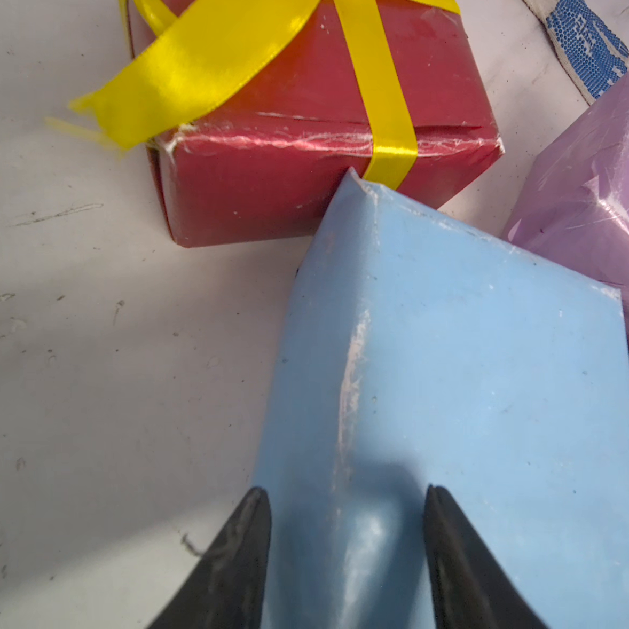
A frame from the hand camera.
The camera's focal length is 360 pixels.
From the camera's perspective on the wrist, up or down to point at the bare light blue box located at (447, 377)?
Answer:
I'd say up.
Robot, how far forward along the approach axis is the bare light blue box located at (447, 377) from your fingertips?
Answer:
Roughly 2.4 cm ahead of the tips.
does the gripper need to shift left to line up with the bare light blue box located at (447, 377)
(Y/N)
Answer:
N
